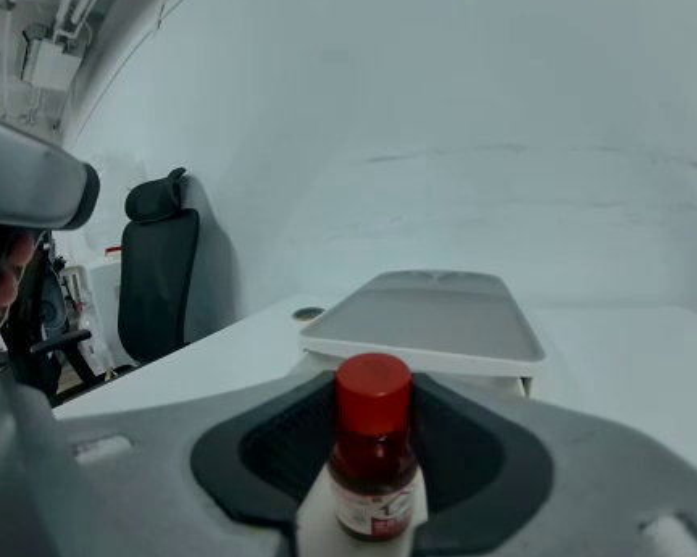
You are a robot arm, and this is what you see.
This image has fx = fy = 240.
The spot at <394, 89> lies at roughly 42.0 cm from the camera.
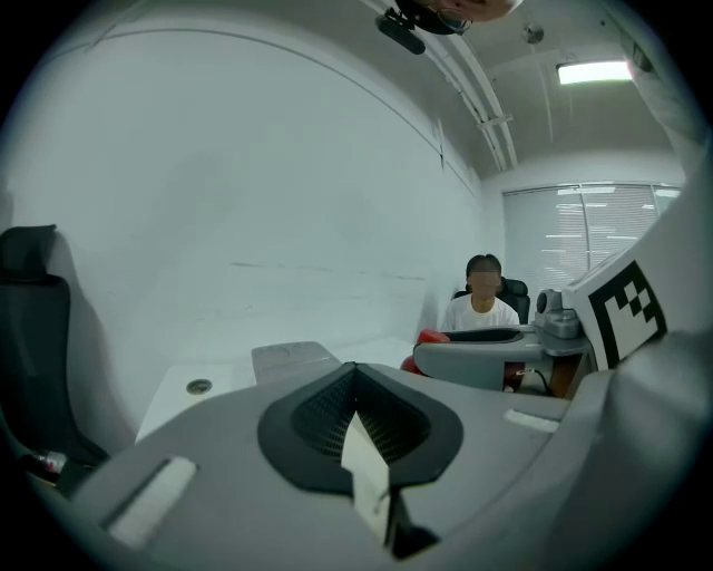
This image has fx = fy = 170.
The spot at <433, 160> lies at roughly 107.3 cm from the camera.
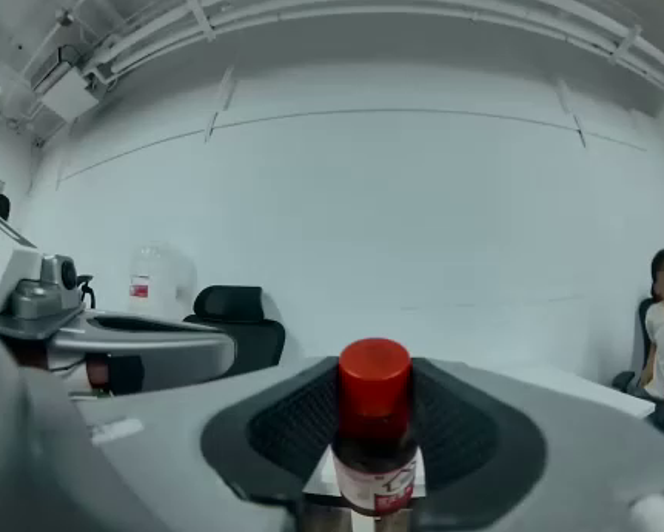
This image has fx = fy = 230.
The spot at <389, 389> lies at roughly 9.6 cm from the camera.
